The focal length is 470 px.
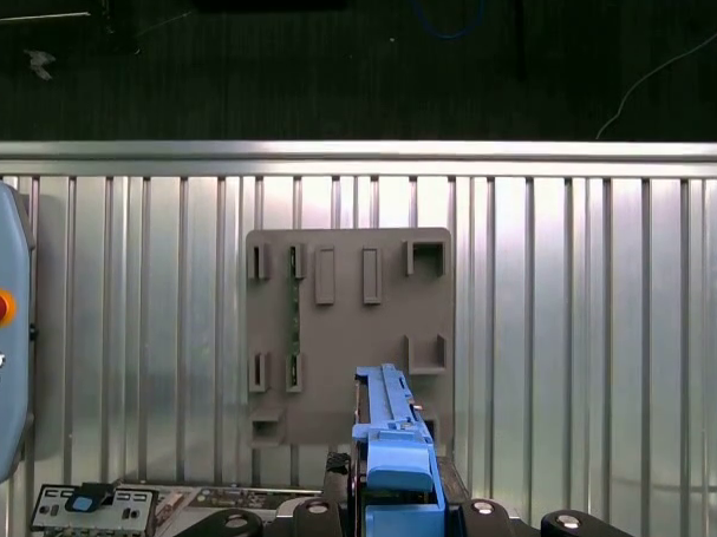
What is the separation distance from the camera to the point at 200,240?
0.483 meters

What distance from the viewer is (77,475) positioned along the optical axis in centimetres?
48.0

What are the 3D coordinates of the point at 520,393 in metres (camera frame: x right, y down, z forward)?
(0.165, 0.128, 0.473)

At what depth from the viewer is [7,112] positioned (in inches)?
51.92

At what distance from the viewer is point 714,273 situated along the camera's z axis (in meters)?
0.472

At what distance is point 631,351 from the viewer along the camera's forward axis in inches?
18.57

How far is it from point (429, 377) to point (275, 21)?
1.192 m

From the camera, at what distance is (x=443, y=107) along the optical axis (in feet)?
4.229

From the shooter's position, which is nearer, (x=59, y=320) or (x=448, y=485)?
(x=448, y=485)

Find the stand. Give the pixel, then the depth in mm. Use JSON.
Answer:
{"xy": [351, 331], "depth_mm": 466}

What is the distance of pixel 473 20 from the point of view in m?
1.293

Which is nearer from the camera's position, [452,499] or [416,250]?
[452,499]

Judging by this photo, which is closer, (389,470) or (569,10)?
(389,470)

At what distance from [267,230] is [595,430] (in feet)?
1.288

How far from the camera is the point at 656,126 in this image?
4.198 ft

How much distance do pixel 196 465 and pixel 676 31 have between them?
5.206ft

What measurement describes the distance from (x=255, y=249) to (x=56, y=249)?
8.57 inches

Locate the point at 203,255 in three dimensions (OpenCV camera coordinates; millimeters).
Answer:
(-160, -13, 483)
